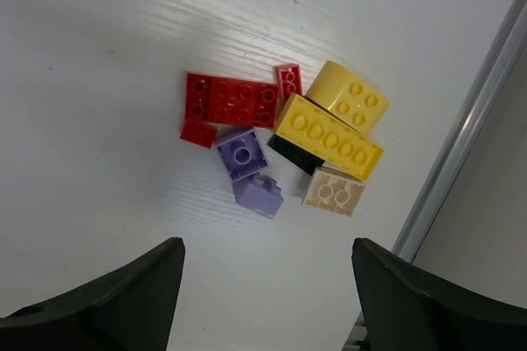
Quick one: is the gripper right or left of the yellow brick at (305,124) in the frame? Left
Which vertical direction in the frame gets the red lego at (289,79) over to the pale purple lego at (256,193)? Down
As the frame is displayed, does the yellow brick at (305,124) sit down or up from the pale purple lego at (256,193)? Up
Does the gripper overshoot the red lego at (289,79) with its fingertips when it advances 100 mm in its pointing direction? No
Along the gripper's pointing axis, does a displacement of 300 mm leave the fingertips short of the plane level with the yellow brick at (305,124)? No
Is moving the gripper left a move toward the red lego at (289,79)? No
